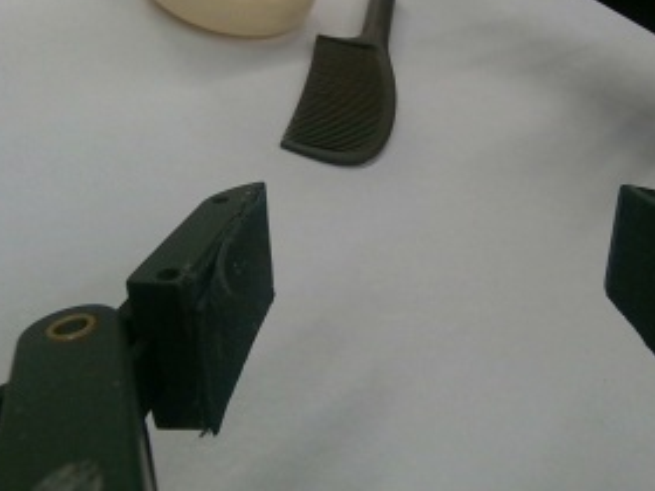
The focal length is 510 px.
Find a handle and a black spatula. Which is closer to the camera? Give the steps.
Handle: at (375, 31), depth ≈ 32.4 cm
Black spatula: at (338, 132), depth ≈ 25.5 cm
Comparison: 25.5 < 32.4
Closer: black spatula
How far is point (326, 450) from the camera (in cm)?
15.5
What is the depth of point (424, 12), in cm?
40.0
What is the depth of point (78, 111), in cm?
21.8
